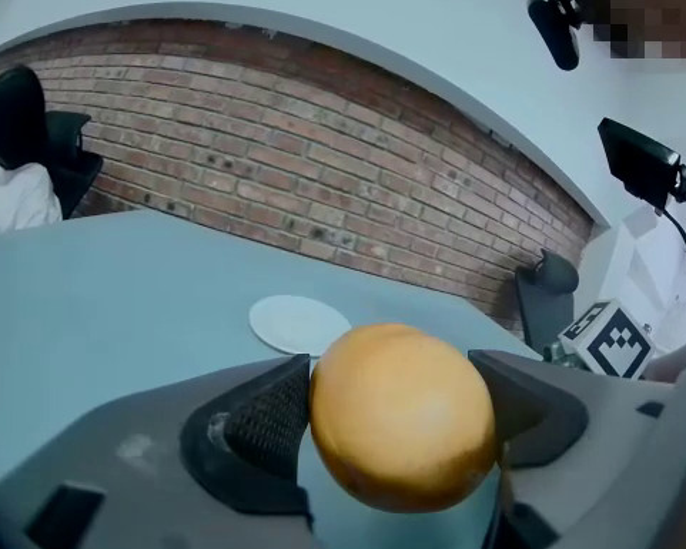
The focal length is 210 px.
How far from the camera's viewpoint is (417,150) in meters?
0.63

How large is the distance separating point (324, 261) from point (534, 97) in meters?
1.02

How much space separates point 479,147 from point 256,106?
818 mm

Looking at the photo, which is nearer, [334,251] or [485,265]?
[334,251]

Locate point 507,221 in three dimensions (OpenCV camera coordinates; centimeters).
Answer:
(70.9, -22.3, 74.4)

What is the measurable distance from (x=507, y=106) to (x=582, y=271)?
3.861ft

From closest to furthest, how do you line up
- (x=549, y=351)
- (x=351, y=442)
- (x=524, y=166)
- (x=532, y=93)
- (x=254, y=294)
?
(x=351, y=442), (x=549, y=351), (x=254, y=294), (x=532, y=93), (x=524, y=166)

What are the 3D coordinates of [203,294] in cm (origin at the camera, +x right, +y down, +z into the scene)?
(-22.2, 3.4, 32.5)

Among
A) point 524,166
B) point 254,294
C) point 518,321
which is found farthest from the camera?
point 518,321

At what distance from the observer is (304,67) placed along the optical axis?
0.52 meters

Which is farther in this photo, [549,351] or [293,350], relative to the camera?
[293,350]

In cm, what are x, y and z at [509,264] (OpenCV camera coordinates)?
(77.3, -3.2, 81.4)

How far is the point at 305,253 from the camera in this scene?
719 mm

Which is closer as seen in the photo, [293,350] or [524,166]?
[293,350]

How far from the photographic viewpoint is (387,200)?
2.249 ft

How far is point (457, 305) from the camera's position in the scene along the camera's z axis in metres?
0.69

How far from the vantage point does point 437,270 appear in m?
0.78

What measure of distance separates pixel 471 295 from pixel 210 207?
1.06 m

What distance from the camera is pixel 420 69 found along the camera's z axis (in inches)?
17.41

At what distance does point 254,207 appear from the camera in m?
0.66

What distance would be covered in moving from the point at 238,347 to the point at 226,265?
257 mm

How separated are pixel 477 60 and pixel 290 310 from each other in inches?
35.80

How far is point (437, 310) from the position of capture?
0.59 metres
